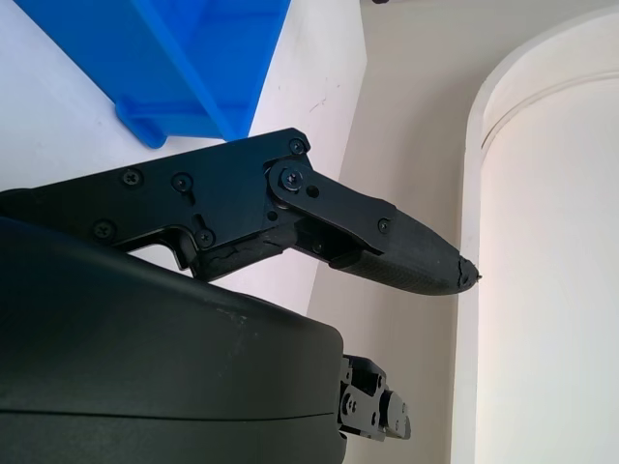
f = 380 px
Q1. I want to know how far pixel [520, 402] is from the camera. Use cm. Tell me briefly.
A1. From where the picture was taken, pixel [520, 402] is about 51.7 centimeters away.

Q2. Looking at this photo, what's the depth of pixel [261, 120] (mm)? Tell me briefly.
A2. The camera sees pixel [261, 120] at a depth of 410 millimeters.

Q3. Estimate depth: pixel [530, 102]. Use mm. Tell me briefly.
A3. In camera coordinates, pixel [530, 102] has a depth of 670 millimeters.

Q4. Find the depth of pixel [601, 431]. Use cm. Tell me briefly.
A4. The camera sees pixel [601, 431] at a depth of 47.2 centimeters.

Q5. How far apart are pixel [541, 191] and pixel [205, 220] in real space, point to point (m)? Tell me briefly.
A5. Pixel [541, 191] and pixel [205, 220] sit about 0.659 meters from each other.

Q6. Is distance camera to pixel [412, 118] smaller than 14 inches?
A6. Nope.

